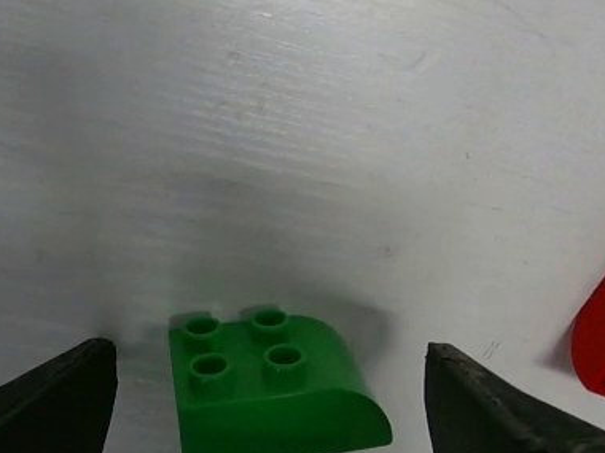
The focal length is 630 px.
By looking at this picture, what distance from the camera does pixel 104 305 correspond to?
0.143 metres

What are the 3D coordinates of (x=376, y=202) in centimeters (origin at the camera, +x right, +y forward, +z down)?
(1.8, 15.0, -0.5)

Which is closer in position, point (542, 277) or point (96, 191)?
point (96, 191)

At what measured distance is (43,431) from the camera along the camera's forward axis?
0.340 ft

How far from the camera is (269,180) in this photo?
0.142m

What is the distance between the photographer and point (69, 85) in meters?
0.124

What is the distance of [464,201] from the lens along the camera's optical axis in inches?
6.14

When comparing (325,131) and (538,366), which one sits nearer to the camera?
(325,131)

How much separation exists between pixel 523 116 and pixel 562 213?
0.031 meters

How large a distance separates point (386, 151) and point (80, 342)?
0.082 meters

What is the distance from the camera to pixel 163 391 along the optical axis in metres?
0.155

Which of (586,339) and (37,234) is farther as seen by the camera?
(586,339)

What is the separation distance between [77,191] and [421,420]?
116 mm

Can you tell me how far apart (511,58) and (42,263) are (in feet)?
0.374

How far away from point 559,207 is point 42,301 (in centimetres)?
13.0

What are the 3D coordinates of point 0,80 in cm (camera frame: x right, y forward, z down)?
(-5.8, 12.0, -2.8)

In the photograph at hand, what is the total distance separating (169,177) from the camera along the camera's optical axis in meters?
0.136

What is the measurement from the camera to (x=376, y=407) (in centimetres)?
13.7

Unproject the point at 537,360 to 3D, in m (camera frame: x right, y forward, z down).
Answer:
(0.070, 0.183, 0.040)

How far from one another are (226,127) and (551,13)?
7.6 cm

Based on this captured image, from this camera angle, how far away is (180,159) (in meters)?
0.135
